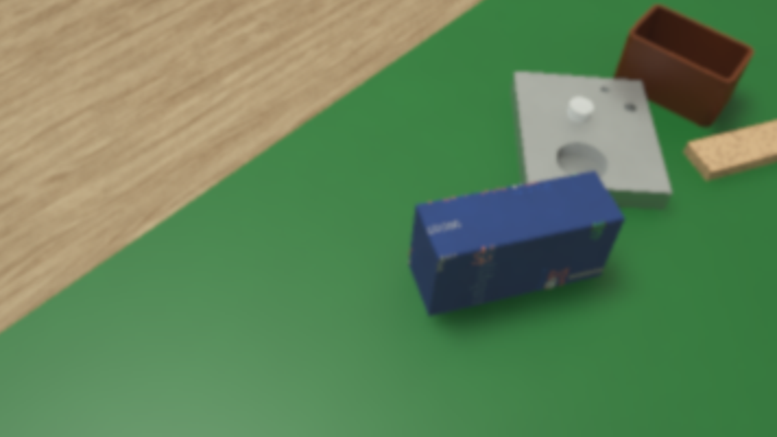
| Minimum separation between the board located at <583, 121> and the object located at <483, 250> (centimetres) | 1.9 |
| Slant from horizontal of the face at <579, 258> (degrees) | 90 |
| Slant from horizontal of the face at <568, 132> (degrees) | 2 |
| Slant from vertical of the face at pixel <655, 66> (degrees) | 0 |
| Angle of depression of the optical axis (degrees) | 50 |
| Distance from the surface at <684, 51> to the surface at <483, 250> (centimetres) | 26.3 |
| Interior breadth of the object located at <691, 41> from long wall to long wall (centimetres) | 4.2 |
